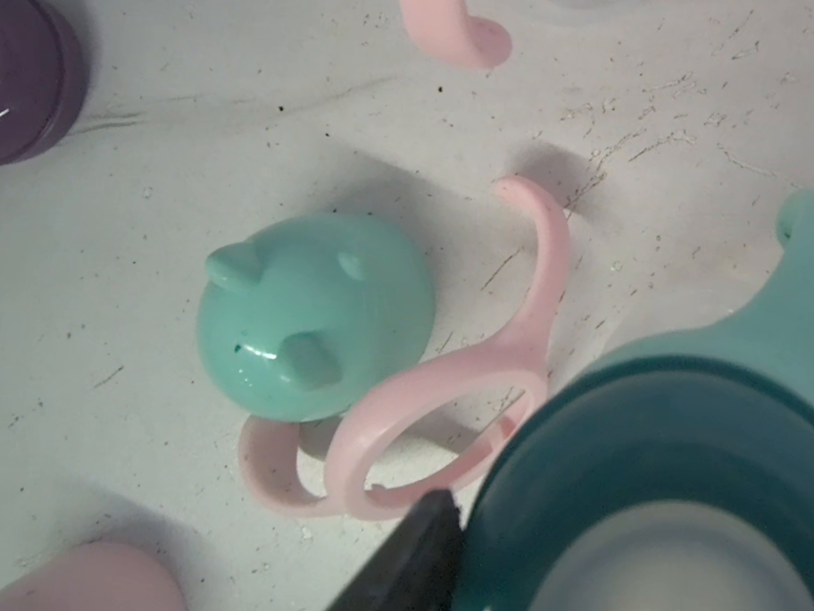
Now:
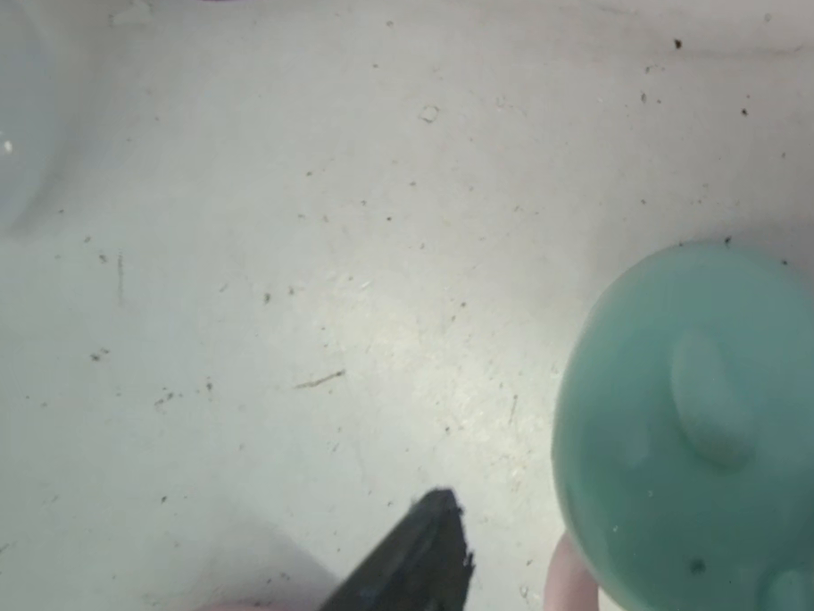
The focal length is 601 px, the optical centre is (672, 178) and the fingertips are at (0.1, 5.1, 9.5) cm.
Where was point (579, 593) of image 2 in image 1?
[260, 438]
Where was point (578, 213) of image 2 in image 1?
[245, 223]
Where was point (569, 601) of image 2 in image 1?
[252, 443]
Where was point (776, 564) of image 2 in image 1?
[292, 335]
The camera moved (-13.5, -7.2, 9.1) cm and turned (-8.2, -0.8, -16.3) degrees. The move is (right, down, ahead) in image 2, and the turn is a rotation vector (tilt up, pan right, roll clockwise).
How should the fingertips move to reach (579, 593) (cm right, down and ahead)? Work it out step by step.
Same point in image 1: (260, 438)
Lens distortion: small
Without the rotation = (260, 438) rotated by (8.2, 0.8, 16.3) degrees = (245, 224)
Parallax in y = 224 − 593 = -369 px
Pixels from centre = 224 − 178 = 46 px
Depth = (focal length × move down − pixels from centre × move ahead) ÷ parallax = (601 × (-7.2) − 46 × 9.1) ÷ (-369) = (-4327.2 − 418.6) ÷ (-369) = -4745.8 ÷ (-369) = 12.9 cm
Right of the camera ≈ -2.0 cm
Down from the camera ≈ 8.3 cm
Offset = (right, down, depth) − fingertips = (-2.0, 8.3, 12.9) − (0.1, 5.1, 9.5) = (-2.1, 3.2, 3.4) cm
Is that point where the fingertips would close? no
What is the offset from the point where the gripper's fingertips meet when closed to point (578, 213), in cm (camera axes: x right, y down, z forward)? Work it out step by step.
Same point in image 1: (245, 223)
Lens distortion: small
Without the rotation = (245, 223) rotated by (8.2, 0.8, 16.3) degrees = (268, 17)
Parallax in x = 268 − 578 = -310 px
Pixels from centre = 268 − 672 = -404 px
Depth = (focal length × move right − pixels from centre × move ahead) ÷ parallax = (601 × (-13.5) − (-404) × 9.1) ÷ (-310) = (-8113.5 − (-3676.4)) ÷ (-310) = -4437.1 ÷ (-310) = 14.3 cm
Right of the camera = (x − centre x) × depth ÷ focal length = (578 − 672) × 14.3 ÷ 601 = -2.2 cm
Down from the camera = (y − centre y) × depth ÷ focal length = (213 − 178) × 14.3 ÷ 601 = 0.8 cm
Offset = (right, down, depth) − fingertips = (-2.2, 0.8, 14.3) − (0.1, 5.1, 9.5) = (-2.3, -4.3, 4.8) cm
Is that point where the fingertips would close? no
